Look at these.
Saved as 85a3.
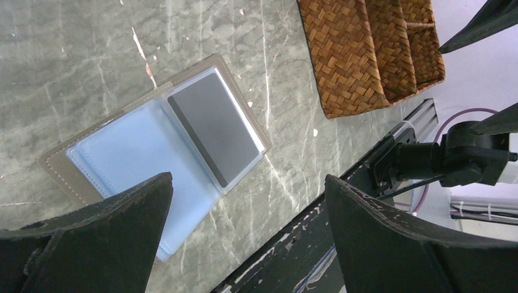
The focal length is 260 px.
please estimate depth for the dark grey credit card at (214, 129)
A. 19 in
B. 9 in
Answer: B
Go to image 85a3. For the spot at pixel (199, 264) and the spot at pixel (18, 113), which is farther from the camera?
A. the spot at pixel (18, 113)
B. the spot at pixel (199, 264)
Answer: B
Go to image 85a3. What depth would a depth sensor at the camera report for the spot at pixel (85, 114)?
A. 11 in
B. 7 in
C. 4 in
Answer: B
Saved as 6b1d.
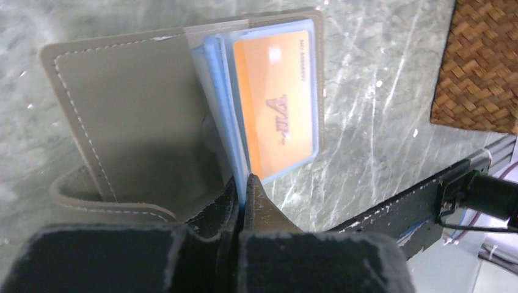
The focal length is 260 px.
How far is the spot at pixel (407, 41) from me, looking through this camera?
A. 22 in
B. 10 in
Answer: B
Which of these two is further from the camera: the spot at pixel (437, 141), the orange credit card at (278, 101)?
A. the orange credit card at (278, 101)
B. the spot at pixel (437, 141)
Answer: B
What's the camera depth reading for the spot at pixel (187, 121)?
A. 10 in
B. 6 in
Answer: B
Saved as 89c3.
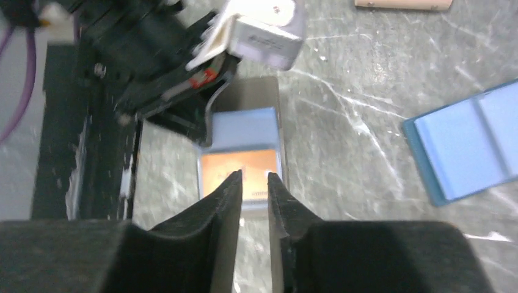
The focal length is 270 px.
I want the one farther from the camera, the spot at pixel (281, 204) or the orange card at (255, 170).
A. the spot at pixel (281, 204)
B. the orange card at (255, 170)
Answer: B
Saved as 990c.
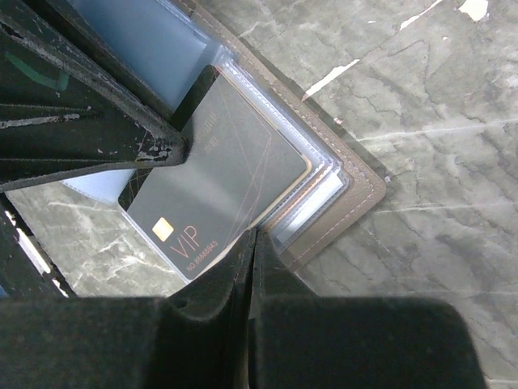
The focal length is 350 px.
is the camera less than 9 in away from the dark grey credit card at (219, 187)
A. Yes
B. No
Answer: A
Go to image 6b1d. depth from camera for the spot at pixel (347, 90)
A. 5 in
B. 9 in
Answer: B
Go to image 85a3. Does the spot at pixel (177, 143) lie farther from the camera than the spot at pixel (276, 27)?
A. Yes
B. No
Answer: B
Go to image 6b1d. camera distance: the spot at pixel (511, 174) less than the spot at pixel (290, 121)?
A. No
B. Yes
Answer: A
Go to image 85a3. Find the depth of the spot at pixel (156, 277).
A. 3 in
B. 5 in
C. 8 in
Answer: C
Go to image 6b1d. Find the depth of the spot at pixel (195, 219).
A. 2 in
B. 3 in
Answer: B
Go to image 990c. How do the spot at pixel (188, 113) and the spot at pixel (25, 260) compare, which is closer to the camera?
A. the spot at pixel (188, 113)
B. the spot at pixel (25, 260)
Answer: A
